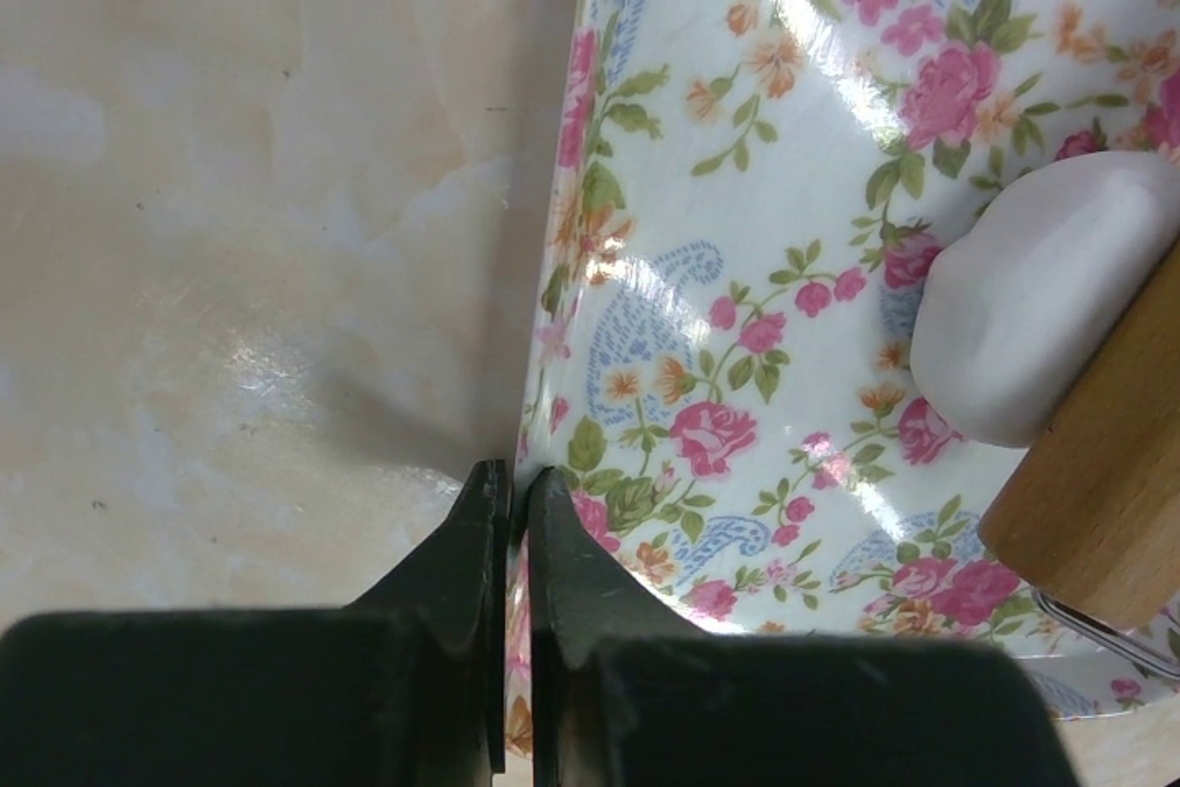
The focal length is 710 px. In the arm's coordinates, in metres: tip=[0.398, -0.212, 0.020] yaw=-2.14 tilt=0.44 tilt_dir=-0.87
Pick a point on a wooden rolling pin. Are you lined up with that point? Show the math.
Wooden rolling pin: at (1093, 517)
Where the gripper would land: (515, 482)
Offset right in the picture ≈ 0.097 m
Offset up in the picture ≈ 0.010 m (measured parallel to the ground, though from here the point appears below the landing spot)
Picture right, in the arm's axes = (cos(yaw), sin(yaw)) = (cos(-2.14), sin(-2.14)) = (-0.539, -0.842)
Picture up, in the arm's axes = (-sin(yaw), cos(yaw)) = (0.842, -0.539)
Move = offset right × picture right + offset up × picture up = 0.097 × (-0.539, -0.842) + 0.010 × (0.842, -0.539) = (-0.044, -0.087) m
New position = tip + move = (0.398, -0.212) + (-0.044, -0.087) = (0.354, -0.299) m
Distance to move = √((-0.044)² + (-0.087)²) = 0.097 m
Lined up (within 0.02 m)? 0.097 ≥ 0.02, so no
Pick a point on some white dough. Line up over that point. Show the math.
White dough: at (1035, 280)
Where the gripper would land: (515, 482)
Offset right in the picture ≈ 0.090 m
Offset up in the picture ≈ 0.047 m
Picture right, in the arm's axes = (cos(yaw), sin(yaw)) = (cos(-2.14), sin(-2.14)) = (-0.539, -0.842)
Picture up, in the arm's axes = (-sin(yaw), cos(yaw)) = (0.842, -0.539)
Move = offset right × picture right + offset up × picture up = 0.090 × (-0.539, -0.842) + 0.047 × (0.842, -0.539) = (-0.009, -0.101) m
New position = tip + move = (0.398, -0.212) + (-0.009, -0.101) = (0.389, -0.313) m
Distance to move = √((-0.009)² + (-0.101)²) = 0.101 m
Lined up before the move (within 0.02 m)? 0.101 ≥ 0.02, so no
